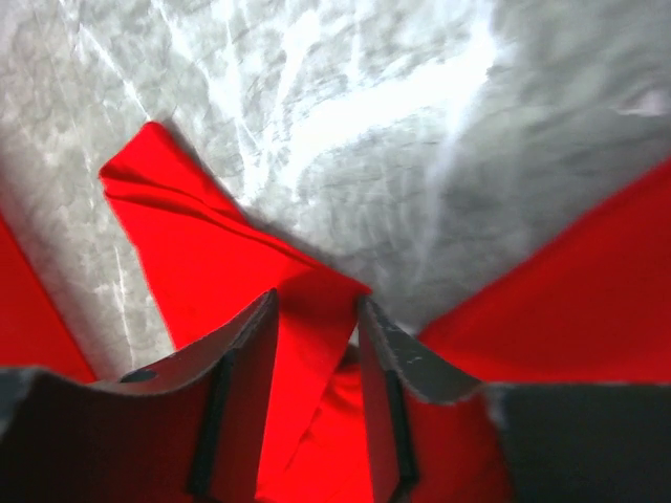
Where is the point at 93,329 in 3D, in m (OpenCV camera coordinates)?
(-0.138, 0.043, 0.233)

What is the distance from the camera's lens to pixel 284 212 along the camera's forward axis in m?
0.151

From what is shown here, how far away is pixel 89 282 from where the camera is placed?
0.712 feet

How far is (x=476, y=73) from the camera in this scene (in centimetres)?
11.0

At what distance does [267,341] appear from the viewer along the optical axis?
0.124m

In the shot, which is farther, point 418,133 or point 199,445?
point 418,133

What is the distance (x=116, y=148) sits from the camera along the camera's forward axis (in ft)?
0.566

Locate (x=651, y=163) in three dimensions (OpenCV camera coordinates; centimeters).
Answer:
(8.0, -2.3, 10.2)

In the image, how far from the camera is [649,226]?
0.106 metres

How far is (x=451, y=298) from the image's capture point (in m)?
0.138

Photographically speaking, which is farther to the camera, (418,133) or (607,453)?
(418,133)

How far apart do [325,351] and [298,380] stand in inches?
0.85

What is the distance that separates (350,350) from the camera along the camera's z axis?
162 mm

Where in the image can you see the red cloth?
(198, 240)

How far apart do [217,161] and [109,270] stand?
0.097 m

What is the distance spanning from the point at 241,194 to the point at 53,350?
0.544ft

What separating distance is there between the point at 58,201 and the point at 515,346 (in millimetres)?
215

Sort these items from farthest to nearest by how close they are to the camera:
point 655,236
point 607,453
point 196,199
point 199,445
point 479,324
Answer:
1. point 196,199
2. point 479,324
3. point 655,236
4. point 199,445
5. point 607,453
